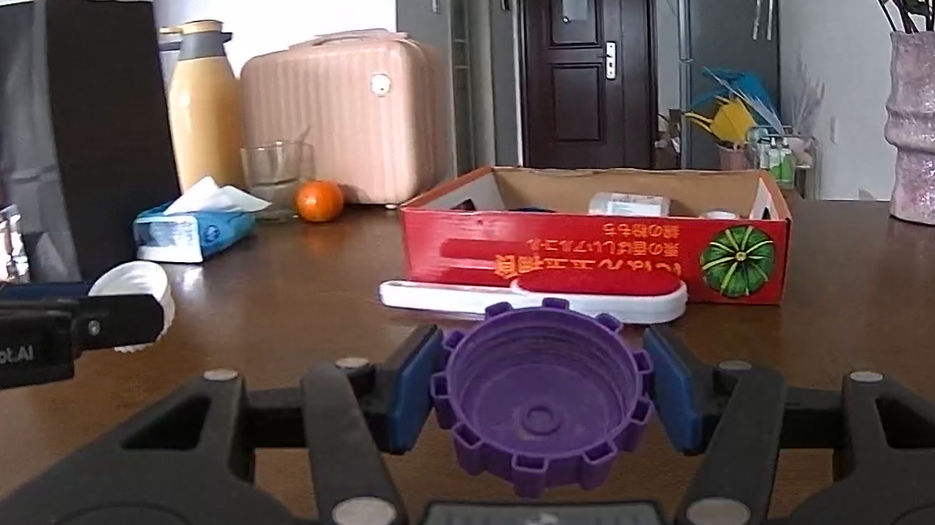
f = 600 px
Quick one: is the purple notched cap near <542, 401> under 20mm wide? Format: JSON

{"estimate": false}

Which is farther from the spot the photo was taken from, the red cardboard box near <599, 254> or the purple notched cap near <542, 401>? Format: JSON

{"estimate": "red cardboard box"}

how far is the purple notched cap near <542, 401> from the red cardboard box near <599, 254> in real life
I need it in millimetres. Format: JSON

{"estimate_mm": 346}

